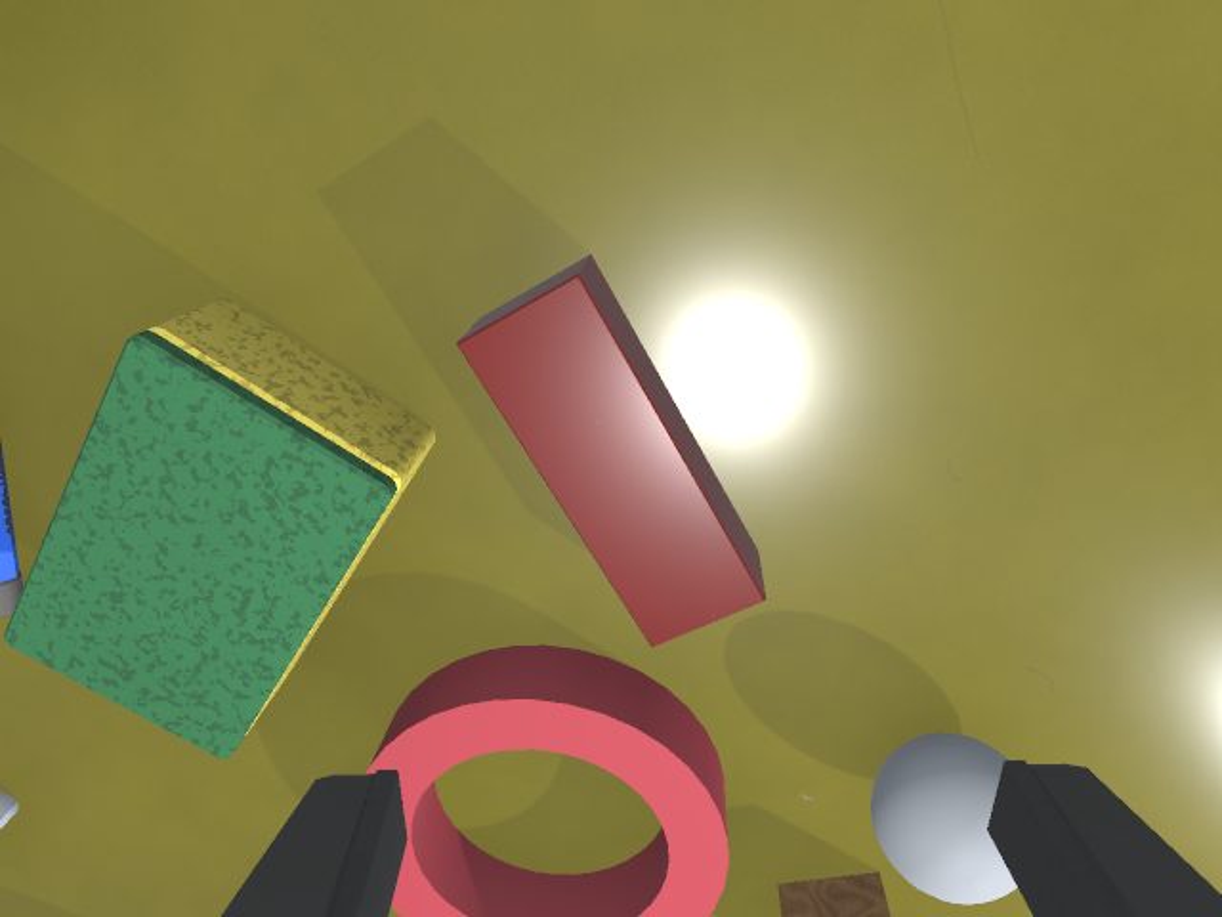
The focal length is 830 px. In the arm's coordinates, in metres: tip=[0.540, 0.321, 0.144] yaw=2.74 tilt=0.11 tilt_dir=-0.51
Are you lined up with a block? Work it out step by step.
Block: pixel (615, 451)
Spot straight below the gripper: (693, 377)
Offset right in the image ≈ -0.018 m
Offset up in the image ≈ -0.010 m
Image right, in the arm's axes = (cos(yaw), sin(yaw)) = (cos(2.74), sin(2.74)) = (-0.920, 0.391)
Image up, in the arm's axes = (-sin(yaw), cos(yaw)) = (-0.391, -0.920)
Move = offset right · image right + offset up · image up = -0.018 · (-0.920, 0.391) + (-0.010) · (-0.391, -0.920) = (0.020, 0.002) m
New position = tip + move = (0.540, 0.321) + (0.020, 0.002) = (0.560, 0.323) m
Distance to move = √(0.020² + 0.002²) = 0.02010 m
Lined up (within 0.02 m)? 0.02010 ≥ 0.02, so no
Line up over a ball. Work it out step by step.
Ball: pixel (942, 816)
Spot straight below the gripper: (693, 377)
Offset right in the image ≈ 0.066 m
Offset up in the image ≈ -0.102 m
Image right, in the arm's axes = (cos(yaw), sin(yaw)) = (cos(2.74), sin(2.74)) = (-0.920, 0.391)
Image up, in the arm's axes = (-sin(yaw), cos(yaw)) = (-0.391, -0.920)
Move = offset right · image right + offset up · image up = 0.066 · (-0.920, 0.391) + (-0.102) · (-0.391, -0.920) = (-0.021, 0.120) m
New position = tip + move = (0.540, 0.321) + (-0.021, 0.120) = (0.519, 0.441) m
Distance to move = √((-0.021)² + 0.120²) = 0.122 m
Lined up before moving (within 0.02 m)? 0.122 ≥ 0.02, so no
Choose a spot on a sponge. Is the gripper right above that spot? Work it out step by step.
Sponge: pixel (210, 522)
Spot straight below the gripper: (693, 377)
Offset right in the image ≈ -0.109 m
Offset up in the image ≈ -0.025 m
Image right, in the arm's axes = (cos(yaw), sin(yaw)) = (cos(2.74), sin(2.74)) = (-0.920, 0.391)
Image up, in the arm's axes = (-sin(yaw), cos(yaw)) = (-0.391, -0.920)
Move = offset right · image right + offset up · image up = -0.109 · (-0.920, 0.391) + (-0.025) · (-0.391, -0.920) = (0.110, -0.020) m
New position = tip + move = (0.540, 0.321) + (0.110, -0.020) = (0.650, 0.301) m
Distance to move = √(0.110² + (-0.020)²) = 0.112 m
Lined up (within 0.02 m)? 0.112 ≥ 0.02, so no
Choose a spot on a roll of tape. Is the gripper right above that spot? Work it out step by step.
Roll of tape: pixel (571, 721)
Spot straight below the gripper: (693, 377)
Offset right in the image ≈ -0.030 m
Offset up in the image ≈ -0.089 m
Image right, in the arm's axes = (cos(yaw), sin(yaw)) = (cos(2.74), sin(2.74)) = (-0.920, 0.391)
Image up, in the arm's axes = (-sin(yaw), cos(yaw)) = (-0.391, -0.920)
Move = offset right · image right + offset up · image up = -0.030 · (-0.920, 0.391) + (-0.089) · (-0.391, -0.920) = (0.062, 0.070) m
New position = tip + move = (0.540, 0.321) + (0.062, 0.070) = (0.602, 0.391) m
Distance to move = √(0.062² + 0.070²) = 0.094 m
Lined up (within 0.02 m)? 0.094 ≥ 0.02, so no
